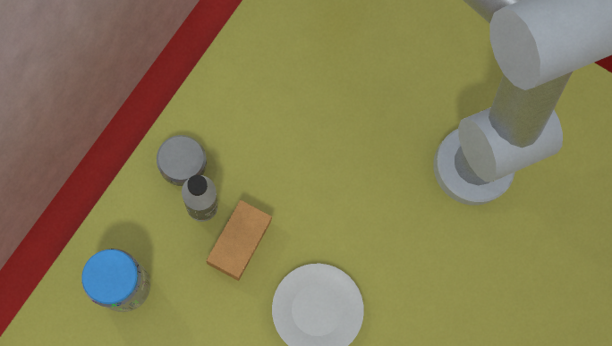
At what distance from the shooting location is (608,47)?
903mm

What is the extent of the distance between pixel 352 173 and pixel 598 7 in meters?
0.54

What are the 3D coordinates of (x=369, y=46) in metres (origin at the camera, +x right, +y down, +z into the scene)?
(0.118, -0.236, 1.375)

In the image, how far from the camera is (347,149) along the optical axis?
4.334 ft

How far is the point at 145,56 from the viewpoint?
203.2 centimetres

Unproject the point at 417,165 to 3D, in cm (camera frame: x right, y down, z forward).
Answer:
(20.1, -1.3, 132.5)

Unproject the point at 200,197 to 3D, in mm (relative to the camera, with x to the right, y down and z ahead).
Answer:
(-163, 37, 1131)

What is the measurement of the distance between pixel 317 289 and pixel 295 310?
52mm

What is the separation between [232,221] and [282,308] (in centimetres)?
17.0

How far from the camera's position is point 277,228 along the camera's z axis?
4.180 feet

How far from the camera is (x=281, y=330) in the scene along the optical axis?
121.7cm

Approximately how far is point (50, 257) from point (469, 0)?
1.41 metres

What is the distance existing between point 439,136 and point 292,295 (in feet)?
1.30

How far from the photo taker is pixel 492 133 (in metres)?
1.09

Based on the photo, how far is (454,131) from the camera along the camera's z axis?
1.31 metres

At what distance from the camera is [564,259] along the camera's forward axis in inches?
51.46

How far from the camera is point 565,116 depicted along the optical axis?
137.5cm

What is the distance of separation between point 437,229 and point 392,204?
0.09m
